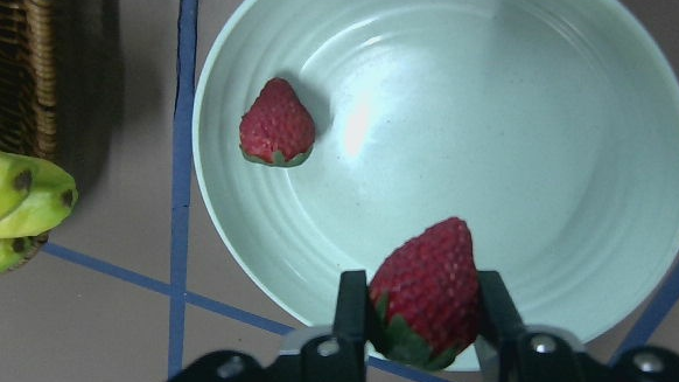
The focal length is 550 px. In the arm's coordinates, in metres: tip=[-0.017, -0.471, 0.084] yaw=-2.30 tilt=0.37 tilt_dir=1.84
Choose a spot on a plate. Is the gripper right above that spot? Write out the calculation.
Plate: pixel (478, 85)
Spot straight below the gripper: (453, 167)
Error right in the picture ≈ 0.008 m
Error up in the picture ≈ 0.037 m
Picture right, in the arm's axes = (cos(yaw), sin(yaw)) = (cos(-2.30), sin(-2.30)) = (-0.666, -0.746)
Picture up, in the arm's axes = (-sin(yaw), cos(yaw)) = (0.746, -0.666)
Move = error right * picture right + error up * picture up = 0.008 * (-0.666, -0.746) + 0.037 * (0.746, -0.666) = (0.022, -0.031) m
Target = tip + move = (-0.017, -0.471) + (0.022, -0.031) = (0.005, -0.502) m
Distance to move = sqrt(0.022^2 + (-0.031)^2) = 0.038 m
Lined up (within 0.02 m)? 0.038 >= 0.02, so no
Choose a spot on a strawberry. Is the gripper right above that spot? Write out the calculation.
Strawberry: pixel (424, 290)
Spot straight below the gripper: (453, 167)
Error right in the picture ≈ 0.003 m
Error up in the picture ≈ 0.023 m (as if seen from straight overhead; perspective puts the point's pixel below the landing spot)
Picture right, in the arm's axes = (cos(yaw), sin(yaw)) = (cos(-2.30), sin(-2.30)) = (-0.666, -0.746)
Picture up, in the arm's axes = (-sin(yaw), cos(yaw)) = (0.746, -0.666)
Move = error right * picture right + error up * picture up = 0.003 * (-0.666, -0.746) + 0.023 * (0.746, -0.666) = (0.015, -0.018) m
Target = tip + move = (-0.017, -0.471) + (0.015, -0.018) = (-0.002, -0.489) m
Distance to move = sqrt(0.015^2 + (-0.018)^2) = 0.023 m
Lined up (within 0.02 m)? 0.023 >= 0.02, so no
